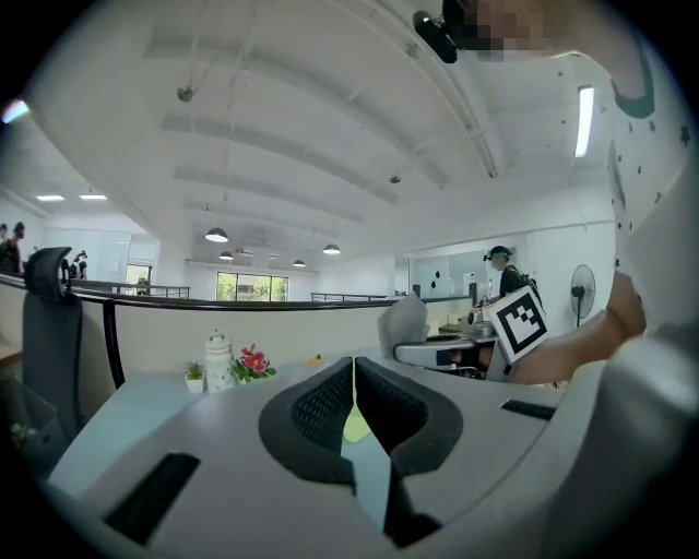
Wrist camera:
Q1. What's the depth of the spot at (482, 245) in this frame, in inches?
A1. 151.8

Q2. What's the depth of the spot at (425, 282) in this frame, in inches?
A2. 214.8

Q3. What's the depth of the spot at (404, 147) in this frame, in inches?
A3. 93.8

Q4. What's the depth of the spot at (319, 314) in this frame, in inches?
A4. 28.6

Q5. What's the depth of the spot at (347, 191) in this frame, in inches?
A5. 157.5

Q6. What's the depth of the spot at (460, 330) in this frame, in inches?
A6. 53.6

